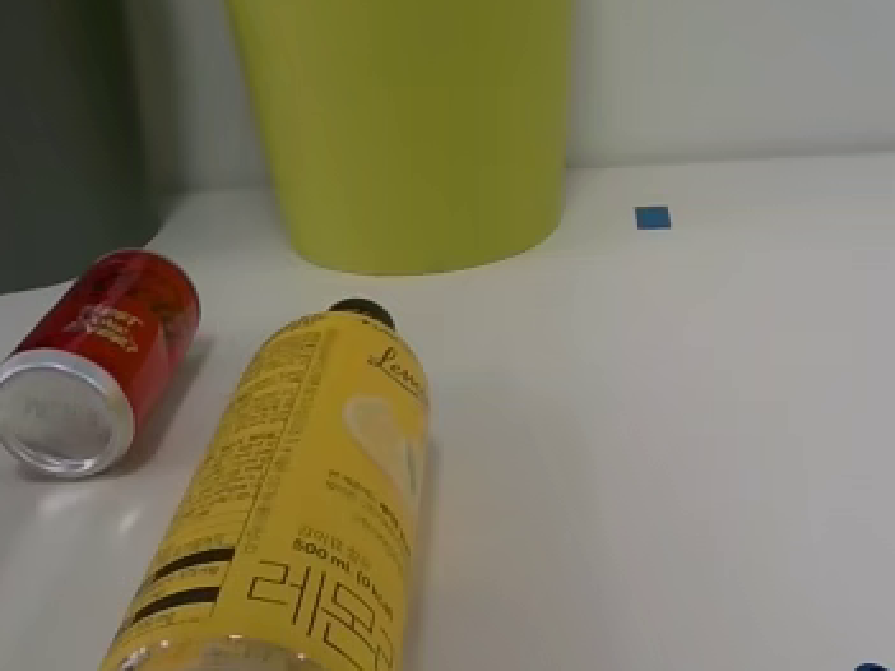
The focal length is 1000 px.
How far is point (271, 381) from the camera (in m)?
0.290
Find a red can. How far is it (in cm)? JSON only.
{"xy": [87, 381], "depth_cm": 35.0}
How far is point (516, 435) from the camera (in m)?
0.377
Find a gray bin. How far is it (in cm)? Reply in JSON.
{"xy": [6, 110], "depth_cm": 49.6}
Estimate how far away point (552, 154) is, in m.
0.544
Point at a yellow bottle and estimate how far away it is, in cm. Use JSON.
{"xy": [266, 649], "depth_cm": 20.1}
